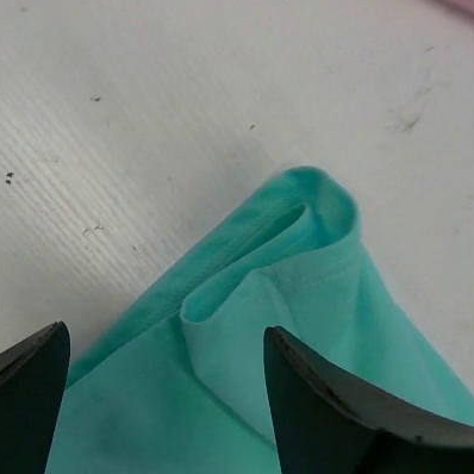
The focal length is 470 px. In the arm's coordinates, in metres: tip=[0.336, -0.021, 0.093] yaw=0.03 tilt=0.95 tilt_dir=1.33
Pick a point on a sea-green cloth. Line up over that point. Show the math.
Sea-green cloth: at (163, 471)
Spot straight below the gripper: (123, 318)
Gap right in the image ≈ 0.020 m
Gap up in the image ≈ -0.072 m
Image right, in the arm's axes = (cos(yaw), sin(yaw)) = (cos(0.03), sin(0.03)) = (1.000, 0.030)
Image up, in the arm's axes = (-sin(yaw), cos(yaw)) = (-0.030, 1.000)
Move = gap right × image right + gap up × image up = 0.020 × (1.000, 0.030) + (-0.072) × (-0.030, 1.000) = (0.022, -0.071) m
New position = tip + move = (0.336, -0.021) + (0.022, -0.071) = (0.358, -0.092) m
Distance to move = √(0.022² + (-0.071)²) = 0.074 m
Lined up before moving (within 0.02 m)? 0.074 ≥ 0.02, so no
